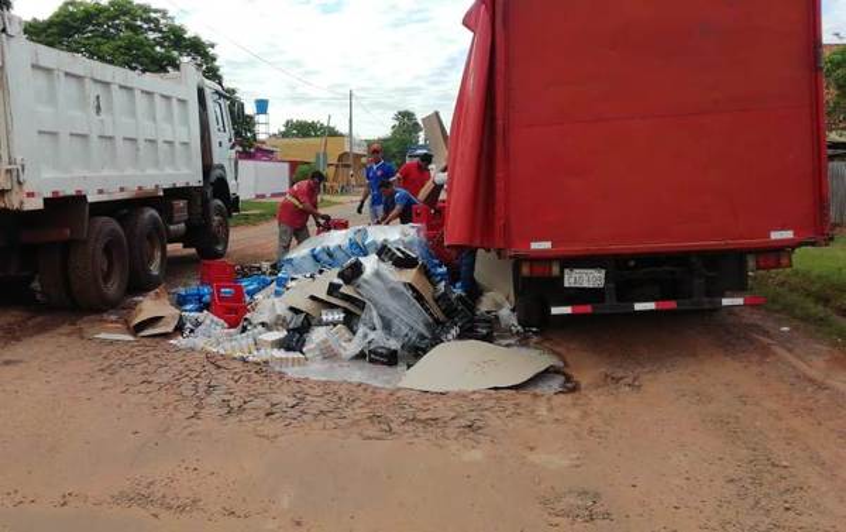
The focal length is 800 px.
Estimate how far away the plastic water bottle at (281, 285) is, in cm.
792.6
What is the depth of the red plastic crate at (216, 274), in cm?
845.3
